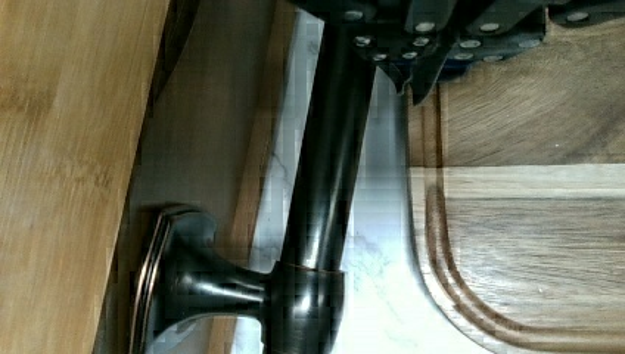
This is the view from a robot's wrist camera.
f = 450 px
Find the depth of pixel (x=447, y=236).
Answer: Approximately 0.211 meters.
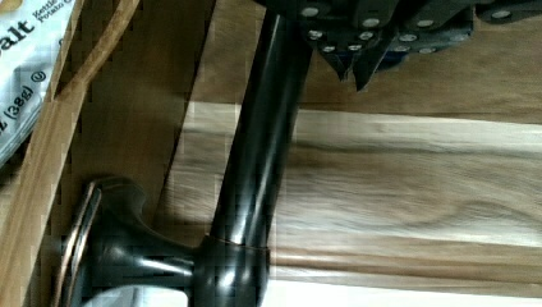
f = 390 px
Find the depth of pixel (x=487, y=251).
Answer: Approximately 0.204 meters.
